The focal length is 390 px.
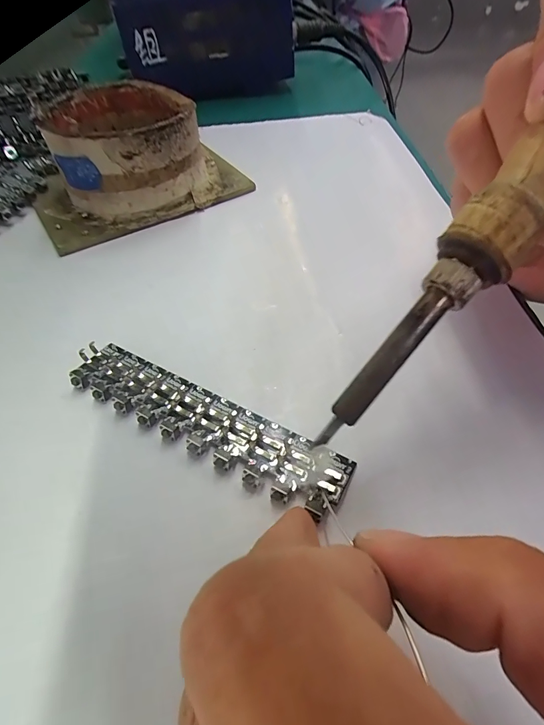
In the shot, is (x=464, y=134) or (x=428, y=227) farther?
(x=428, y=227)

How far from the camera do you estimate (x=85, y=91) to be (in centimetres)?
23.0

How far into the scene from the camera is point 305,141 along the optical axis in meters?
0.314

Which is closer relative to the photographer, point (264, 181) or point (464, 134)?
point (464, 134)

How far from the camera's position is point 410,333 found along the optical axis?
0.105 m

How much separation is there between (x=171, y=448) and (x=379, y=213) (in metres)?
0.357

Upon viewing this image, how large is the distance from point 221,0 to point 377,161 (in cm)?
17.6

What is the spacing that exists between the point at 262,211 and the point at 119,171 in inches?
6.91

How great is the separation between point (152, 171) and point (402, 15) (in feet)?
3.892

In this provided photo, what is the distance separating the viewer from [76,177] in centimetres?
20.7

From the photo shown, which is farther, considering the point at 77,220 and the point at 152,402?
the point at 77,220

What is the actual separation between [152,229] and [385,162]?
9.92 inches

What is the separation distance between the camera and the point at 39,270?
200 millimetres

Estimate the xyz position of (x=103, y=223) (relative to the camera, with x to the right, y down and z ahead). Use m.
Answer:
(-0.094, -0.078, 0.217)

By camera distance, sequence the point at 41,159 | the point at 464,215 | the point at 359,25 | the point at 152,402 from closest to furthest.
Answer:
the point at 464,215 → the point at 152,402 → the point at 41,159 → the point at 359,25

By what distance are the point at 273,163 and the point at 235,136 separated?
0.036 m

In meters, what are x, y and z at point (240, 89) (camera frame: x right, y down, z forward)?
(-0.029, -0.247, 0.352)

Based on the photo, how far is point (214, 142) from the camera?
0.317m

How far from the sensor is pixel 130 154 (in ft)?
0.639

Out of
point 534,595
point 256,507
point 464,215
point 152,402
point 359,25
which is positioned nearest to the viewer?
point 534,595

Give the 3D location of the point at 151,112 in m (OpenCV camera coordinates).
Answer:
(-0.078, -0.161, 0.251)

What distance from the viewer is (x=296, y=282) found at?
43.3 centimetres

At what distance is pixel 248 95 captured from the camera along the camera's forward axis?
1.185ft
